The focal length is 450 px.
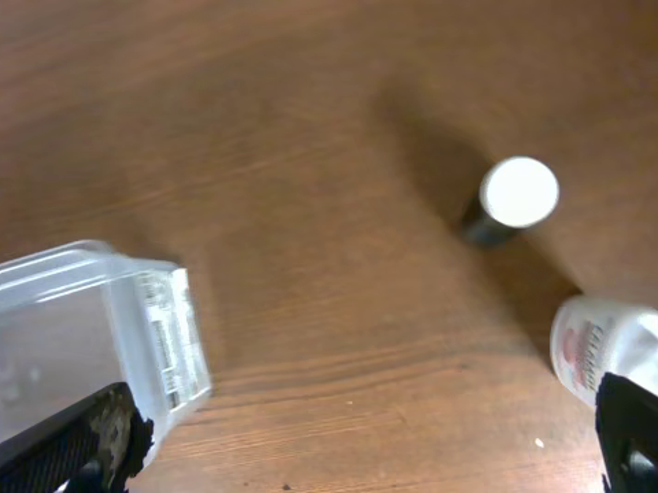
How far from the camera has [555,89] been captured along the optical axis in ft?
0.984

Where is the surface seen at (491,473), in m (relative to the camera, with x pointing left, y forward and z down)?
(-0.112, 0.299, 0.156)

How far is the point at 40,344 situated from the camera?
1.226 ft

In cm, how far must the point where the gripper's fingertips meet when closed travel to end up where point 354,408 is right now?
24.0

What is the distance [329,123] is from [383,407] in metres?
0.210

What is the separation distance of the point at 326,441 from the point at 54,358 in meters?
0.233

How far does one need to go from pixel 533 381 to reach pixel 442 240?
0.375ft

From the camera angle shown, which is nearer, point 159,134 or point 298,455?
point 298,455

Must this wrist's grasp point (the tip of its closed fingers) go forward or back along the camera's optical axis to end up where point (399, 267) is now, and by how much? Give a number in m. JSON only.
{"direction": "forward", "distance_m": 0.222}

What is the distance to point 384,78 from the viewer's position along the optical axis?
325 mm

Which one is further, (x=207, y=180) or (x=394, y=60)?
(x=207, y=180)

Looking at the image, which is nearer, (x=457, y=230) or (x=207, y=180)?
(x=457, y=230)

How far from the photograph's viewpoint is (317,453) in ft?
1.063

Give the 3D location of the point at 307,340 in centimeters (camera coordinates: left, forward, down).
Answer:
(1.5, 32.9, 6.9)

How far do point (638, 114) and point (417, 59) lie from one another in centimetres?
15.5

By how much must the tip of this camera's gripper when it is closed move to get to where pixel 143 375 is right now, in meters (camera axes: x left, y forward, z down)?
(0.107, 0.158, 0.038)

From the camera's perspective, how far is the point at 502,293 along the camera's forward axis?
30.2 centimetres

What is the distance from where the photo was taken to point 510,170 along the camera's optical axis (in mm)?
197

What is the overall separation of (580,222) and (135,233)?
1.089ft

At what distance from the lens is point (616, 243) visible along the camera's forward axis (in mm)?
288

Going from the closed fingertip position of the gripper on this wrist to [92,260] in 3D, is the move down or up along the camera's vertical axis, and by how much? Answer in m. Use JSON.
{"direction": "up", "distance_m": 0.027}

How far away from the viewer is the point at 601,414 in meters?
0.083

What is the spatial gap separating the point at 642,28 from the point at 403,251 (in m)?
0.223

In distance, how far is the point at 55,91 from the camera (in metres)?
0.381

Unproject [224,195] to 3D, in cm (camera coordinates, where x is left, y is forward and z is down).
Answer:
(8.0, 34.7, -4.0)
